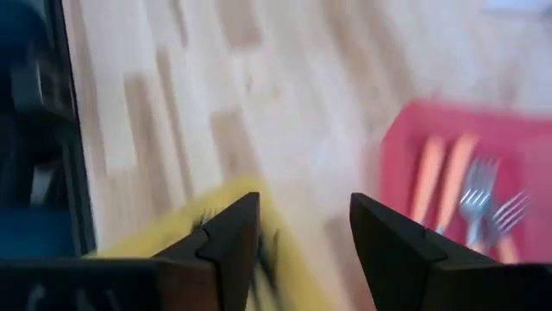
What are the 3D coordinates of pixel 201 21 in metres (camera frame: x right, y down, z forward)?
(-0.100, -0.172, 0.354)

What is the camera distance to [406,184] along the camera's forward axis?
1.025 feet

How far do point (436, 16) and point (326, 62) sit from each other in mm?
171

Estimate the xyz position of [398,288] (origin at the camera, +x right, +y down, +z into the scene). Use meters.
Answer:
(0.030, 0.034, 0.071)

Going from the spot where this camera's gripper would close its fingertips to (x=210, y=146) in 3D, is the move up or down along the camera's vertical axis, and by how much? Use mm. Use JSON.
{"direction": "up", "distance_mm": 30}

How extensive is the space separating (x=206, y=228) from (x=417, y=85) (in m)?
0.351

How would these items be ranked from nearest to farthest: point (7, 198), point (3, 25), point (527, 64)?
point (7, 198)
point (3, 25)
point (527, 64)

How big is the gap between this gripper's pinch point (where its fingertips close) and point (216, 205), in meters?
0.210

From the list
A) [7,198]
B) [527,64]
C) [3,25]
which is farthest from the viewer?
[527,64]

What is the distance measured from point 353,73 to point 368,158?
10.8 cm

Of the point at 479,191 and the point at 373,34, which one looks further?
the point at 373,34

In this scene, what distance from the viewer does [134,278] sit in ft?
0.114

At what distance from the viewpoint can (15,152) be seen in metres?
0.307

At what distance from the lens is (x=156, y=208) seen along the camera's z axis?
298 mm

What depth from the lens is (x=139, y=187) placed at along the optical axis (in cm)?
30.2

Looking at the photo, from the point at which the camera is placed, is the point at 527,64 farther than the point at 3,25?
Yes

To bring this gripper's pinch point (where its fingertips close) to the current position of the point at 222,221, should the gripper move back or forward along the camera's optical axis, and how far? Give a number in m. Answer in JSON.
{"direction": "back", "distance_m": 0.030}

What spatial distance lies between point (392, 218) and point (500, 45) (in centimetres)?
42.2

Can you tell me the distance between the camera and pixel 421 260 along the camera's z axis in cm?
6.1

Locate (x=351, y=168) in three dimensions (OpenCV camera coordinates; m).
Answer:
(0.082, 0.014, 0.319)

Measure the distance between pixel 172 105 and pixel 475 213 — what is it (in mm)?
362

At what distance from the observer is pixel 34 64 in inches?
10.86

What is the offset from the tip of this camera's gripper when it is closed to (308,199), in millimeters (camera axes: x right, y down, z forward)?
(21, 28, 199)

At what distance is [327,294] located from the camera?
0.939 feet

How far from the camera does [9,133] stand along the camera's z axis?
0.998ft

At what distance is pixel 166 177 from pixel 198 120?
74 millimetres
